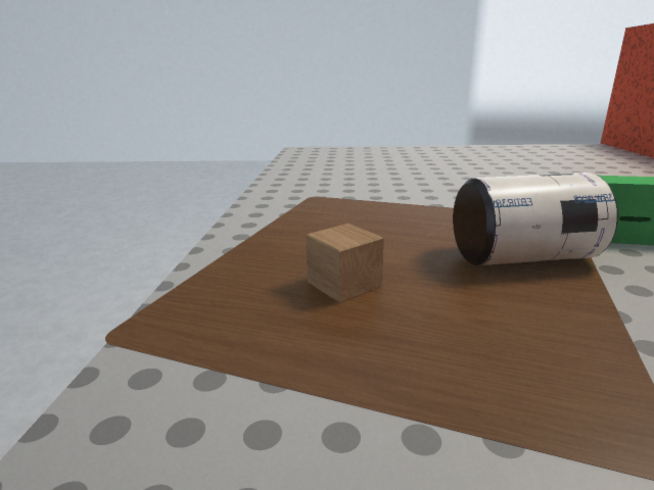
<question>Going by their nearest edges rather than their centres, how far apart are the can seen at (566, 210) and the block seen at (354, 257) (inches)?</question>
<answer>3.2</answer>
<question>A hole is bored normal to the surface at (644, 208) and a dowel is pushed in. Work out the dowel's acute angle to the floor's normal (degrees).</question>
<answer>90</answer>
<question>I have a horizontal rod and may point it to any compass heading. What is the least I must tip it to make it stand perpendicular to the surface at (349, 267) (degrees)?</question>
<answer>0</answer>
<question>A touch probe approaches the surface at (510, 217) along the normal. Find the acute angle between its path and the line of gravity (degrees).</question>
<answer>67</answer>
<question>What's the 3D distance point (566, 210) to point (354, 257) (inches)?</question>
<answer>6.8</answer>
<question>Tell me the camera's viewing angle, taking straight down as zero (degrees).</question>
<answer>68</answer>
